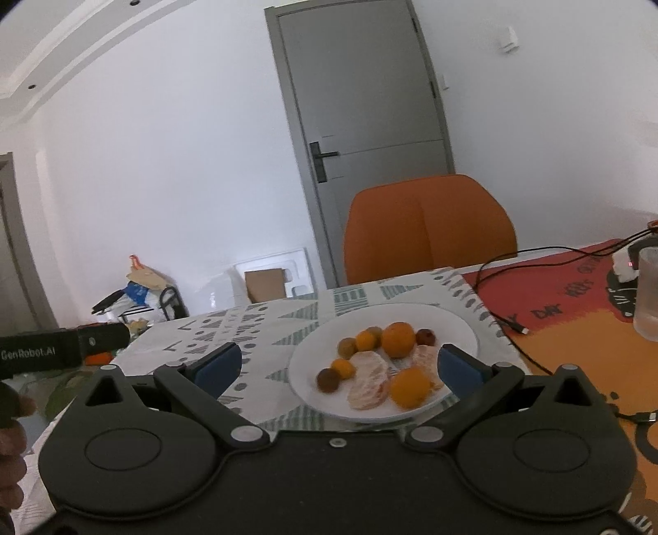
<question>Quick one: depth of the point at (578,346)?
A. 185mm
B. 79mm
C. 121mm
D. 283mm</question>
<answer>D.</answer>
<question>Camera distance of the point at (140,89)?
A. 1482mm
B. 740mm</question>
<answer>A.</answer>
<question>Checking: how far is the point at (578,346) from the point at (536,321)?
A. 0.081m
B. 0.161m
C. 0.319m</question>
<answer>A.</answer>
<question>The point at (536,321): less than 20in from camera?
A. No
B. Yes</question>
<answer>B.</answer>
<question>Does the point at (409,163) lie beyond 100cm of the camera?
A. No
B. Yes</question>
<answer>B.</answer>
